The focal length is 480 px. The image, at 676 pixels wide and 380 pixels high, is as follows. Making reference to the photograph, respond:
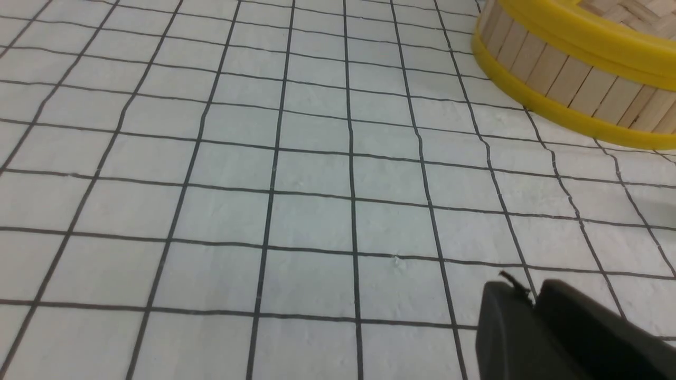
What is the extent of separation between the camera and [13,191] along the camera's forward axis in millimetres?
247

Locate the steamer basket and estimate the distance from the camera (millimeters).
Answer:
(570,79), 353 millimeters

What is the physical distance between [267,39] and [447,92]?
0.15 m

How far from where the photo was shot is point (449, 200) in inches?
11.48

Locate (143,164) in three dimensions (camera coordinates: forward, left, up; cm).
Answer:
(27.3, 11.2, 1.8)

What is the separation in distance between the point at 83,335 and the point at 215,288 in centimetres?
5.6

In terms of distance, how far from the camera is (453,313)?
23.6cm

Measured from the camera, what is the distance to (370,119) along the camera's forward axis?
1.108 feet

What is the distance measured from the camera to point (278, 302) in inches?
8.89

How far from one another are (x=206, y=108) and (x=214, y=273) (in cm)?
13.1

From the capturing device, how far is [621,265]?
278 mm

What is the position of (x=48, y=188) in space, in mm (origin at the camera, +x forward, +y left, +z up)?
(251, 153, 4)

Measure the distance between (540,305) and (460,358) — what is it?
4.98 inches

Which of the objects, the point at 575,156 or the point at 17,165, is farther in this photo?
the point at 575,156

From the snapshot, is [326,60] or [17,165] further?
[326,60]

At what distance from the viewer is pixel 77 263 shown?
0.734 ft

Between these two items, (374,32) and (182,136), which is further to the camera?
(374,32)

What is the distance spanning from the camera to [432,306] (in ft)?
0.78
